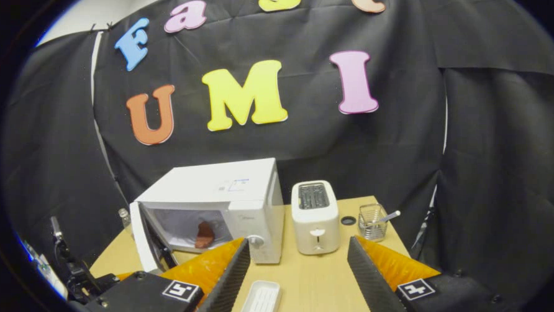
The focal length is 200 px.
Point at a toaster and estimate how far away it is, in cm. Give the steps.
Location: (314, 217)
Endpoints: (292, 220), (338, 215)
Size in pixels = √((338 − 292)² + (220 − 215)²) = 46 px
Actual size ≈ 12.0 cm
Distance from the camera = focal length × actual size ÷ size in pixels = 200 × 12.0 ÷ 46 = 52.2 cm
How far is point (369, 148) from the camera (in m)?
0.845
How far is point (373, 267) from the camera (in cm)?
9.1
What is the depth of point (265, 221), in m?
0.433
